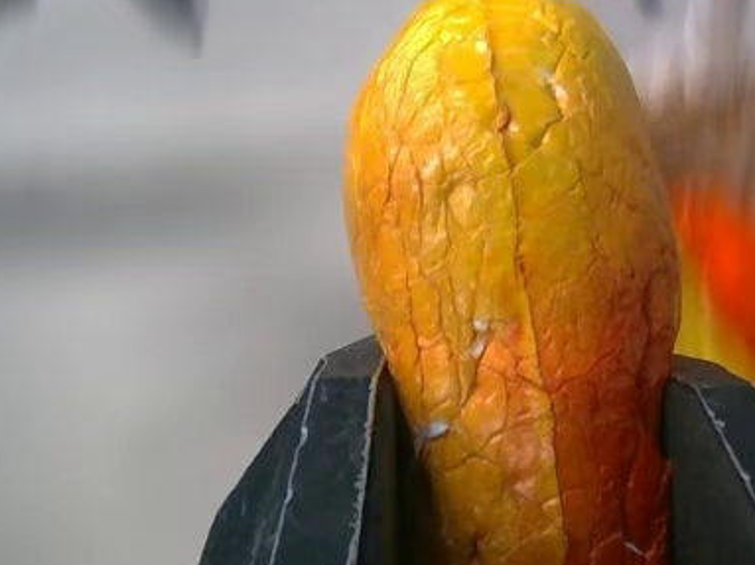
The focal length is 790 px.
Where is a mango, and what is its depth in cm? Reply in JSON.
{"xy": [515, 319], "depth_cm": 7.3}
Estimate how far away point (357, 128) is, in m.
0.089
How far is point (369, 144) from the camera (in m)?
0.085
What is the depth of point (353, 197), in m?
0.087
